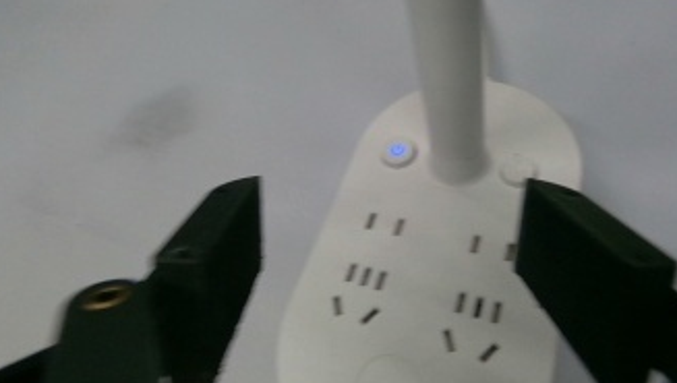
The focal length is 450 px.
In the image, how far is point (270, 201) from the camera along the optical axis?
0.247m

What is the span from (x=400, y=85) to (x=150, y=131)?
0.561 ft

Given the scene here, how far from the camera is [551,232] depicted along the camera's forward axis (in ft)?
0.289

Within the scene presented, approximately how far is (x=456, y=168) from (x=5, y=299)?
0.265m

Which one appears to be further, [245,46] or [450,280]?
[245,46]

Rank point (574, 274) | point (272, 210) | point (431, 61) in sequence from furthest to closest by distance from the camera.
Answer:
1. point (272, 210)
2. point (431, 61)
3. point (574, 274)

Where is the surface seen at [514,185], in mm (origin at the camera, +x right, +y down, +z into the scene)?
(71, -3, 179)

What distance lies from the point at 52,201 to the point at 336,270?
22.1 centimetres

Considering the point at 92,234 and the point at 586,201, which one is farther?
the point at 92,234

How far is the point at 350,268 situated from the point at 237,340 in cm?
7.2

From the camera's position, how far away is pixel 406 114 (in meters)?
0.215

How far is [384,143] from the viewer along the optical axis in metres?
0.208

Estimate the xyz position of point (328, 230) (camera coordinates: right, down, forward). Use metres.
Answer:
(-0.004, 0.017, 0.193)

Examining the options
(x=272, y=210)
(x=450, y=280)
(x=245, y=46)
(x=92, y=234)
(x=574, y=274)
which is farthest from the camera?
(x=245, y=46)

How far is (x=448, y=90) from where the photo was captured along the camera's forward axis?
148 millimetres

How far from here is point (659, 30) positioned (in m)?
0.232

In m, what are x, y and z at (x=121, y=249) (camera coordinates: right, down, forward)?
(-0.124, 0.033, 0.259)

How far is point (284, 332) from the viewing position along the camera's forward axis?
0.175 meters

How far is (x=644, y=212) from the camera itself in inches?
7.46

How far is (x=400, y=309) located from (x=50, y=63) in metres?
0.385

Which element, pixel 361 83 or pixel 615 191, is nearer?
pixel 615 191

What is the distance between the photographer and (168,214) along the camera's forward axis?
0.263 m

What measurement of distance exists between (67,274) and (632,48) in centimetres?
33.6
